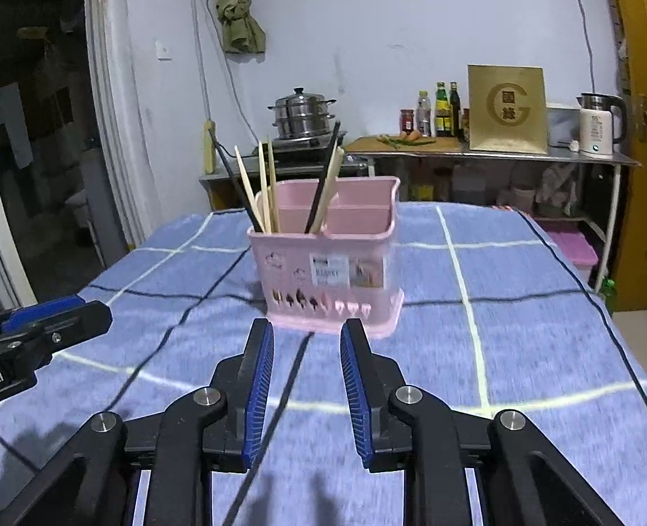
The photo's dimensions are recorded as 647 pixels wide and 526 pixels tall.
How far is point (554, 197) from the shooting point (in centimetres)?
130.1

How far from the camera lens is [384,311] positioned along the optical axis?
337 millimetres

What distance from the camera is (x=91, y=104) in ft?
7.13

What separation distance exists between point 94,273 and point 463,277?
8.522ft

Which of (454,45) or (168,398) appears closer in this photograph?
(168,398)

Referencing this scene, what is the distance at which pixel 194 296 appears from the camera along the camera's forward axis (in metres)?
0.45

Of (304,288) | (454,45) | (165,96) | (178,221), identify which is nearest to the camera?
(304,288)

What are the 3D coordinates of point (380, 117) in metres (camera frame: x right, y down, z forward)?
(0.283, -0.703, 1.559)

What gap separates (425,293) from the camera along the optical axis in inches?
15.76

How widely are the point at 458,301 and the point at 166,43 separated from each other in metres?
1.44

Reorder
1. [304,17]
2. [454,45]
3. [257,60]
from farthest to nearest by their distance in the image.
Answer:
[257,60] > [304,17] > [454,45]

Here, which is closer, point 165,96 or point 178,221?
point 178,221

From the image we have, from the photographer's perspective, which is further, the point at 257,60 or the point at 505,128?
the point at 257,60

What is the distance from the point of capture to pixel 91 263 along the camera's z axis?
2.36 m

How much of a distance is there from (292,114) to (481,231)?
108.4 centimetres

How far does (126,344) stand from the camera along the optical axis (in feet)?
1.17

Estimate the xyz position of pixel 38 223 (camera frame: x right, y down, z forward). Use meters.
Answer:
(-2.878, -0.359, 2.602)

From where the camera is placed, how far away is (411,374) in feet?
0.94

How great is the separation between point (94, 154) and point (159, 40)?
82.2 cm

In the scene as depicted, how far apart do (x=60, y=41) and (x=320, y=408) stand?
3358 mm

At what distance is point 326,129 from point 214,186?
569 millimetres

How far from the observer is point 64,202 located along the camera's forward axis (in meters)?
2.67

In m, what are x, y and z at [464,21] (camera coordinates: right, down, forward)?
(0.678, -1.097, 1.212)
